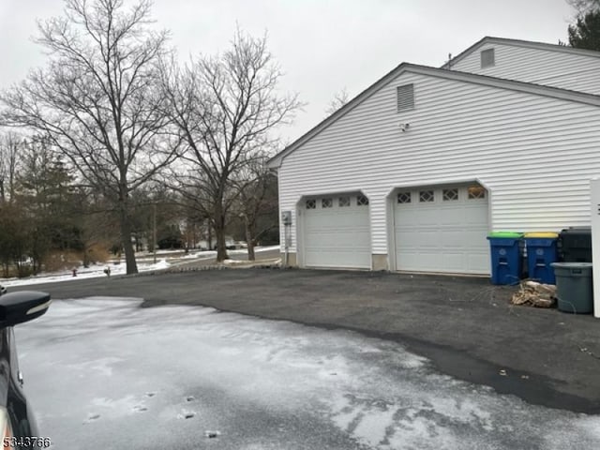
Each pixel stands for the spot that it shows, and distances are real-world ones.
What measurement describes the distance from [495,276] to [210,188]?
17.5 metres

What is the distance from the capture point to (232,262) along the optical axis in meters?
18.7

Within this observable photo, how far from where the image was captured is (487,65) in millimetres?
14570

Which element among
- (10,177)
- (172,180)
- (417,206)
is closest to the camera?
(417,206)

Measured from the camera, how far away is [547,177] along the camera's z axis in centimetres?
904

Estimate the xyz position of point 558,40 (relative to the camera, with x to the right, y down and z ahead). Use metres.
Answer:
(15.48, -11.04, 24.83)

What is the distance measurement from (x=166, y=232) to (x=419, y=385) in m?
53.4

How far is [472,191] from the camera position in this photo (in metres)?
10.3

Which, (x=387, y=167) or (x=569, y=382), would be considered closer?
(x=569, y=382)

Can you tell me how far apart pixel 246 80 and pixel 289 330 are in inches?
800

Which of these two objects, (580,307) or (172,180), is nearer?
(580,307)

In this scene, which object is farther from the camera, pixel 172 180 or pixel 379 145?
pixel 172 180

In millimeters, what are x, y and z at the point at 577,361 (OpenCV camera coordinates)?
(2770, 1364, 4141)

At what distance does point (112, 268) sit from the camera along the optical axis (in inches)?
1256

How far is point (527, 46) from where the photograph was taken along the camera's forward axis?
13.8 meters

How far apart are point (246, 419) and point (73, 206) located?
22.6 meters

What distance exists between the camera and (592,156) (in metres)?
8.56

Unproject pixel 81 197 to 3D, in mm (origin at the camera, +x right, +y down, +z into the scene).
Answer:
(-11736, -1483, 22203)

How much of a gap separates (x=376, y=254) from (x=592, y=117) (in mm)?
5839

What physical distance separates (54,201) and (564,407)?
94.5ft

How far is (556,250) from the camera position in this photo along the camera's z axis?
26.1ft

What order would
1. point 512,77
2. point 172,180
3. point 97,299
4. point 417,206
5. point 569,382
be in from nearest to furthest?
point 569,382
point 97,299
point 417,206
point 512,77
point 172,180

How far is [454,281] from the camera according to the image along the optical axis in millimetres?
9414
